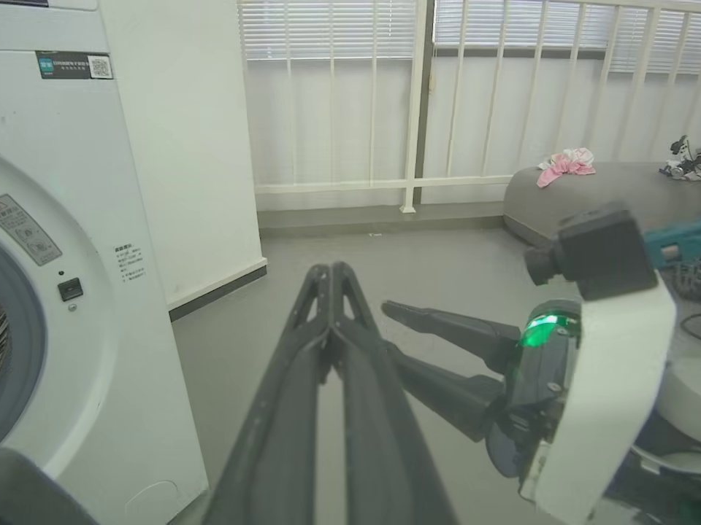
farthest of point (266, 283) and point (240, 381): point (266, 283)
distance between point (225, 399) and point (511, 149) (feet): 5.9
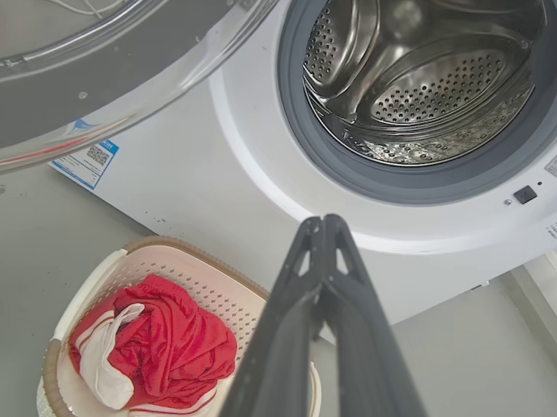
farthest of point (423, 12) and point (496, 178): point (423, 12)
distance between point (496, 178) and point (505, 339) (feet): 3.7
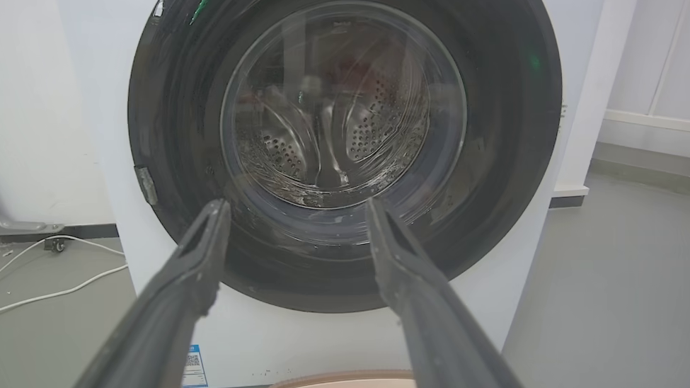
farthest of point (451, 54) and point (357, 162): point (357, 162)
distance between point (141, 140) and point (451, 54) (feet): 1.2
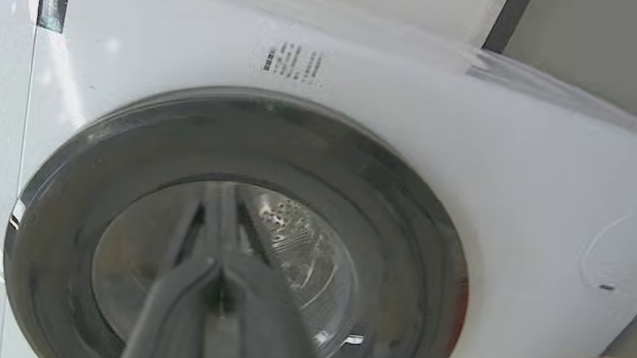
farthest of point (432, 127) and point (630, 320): point (630, 320)
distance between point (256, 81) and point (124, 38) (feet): 0.4
